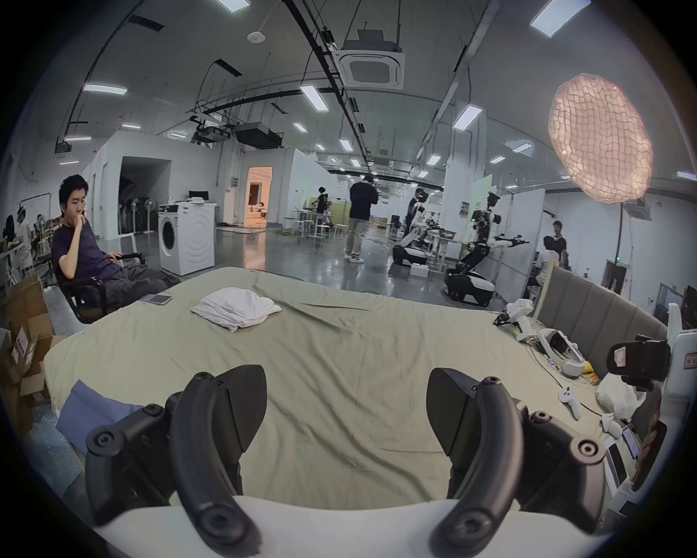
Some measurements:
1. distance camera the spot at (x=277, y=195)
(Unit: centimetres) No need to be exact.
626 centimetres
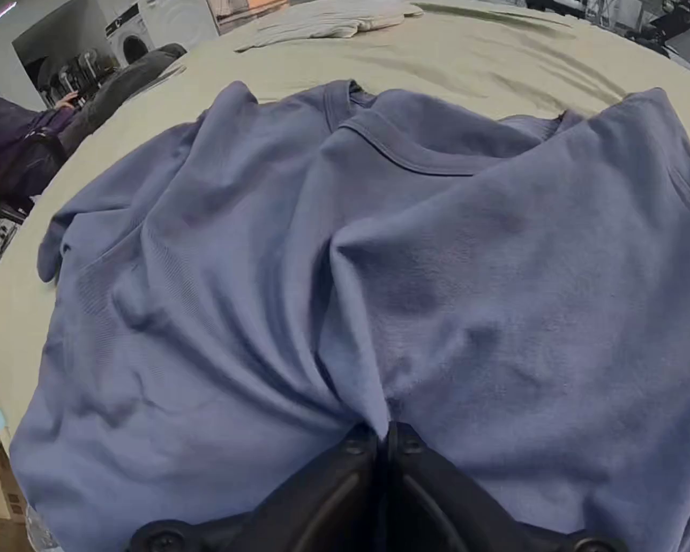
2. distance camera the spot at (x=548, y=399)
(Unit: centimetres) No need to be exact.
9 centimetres
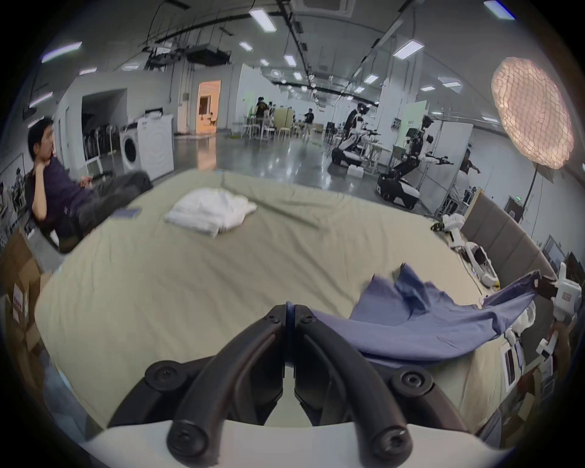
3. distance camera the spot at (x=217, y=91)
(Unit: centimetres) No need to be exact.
457 centimetres
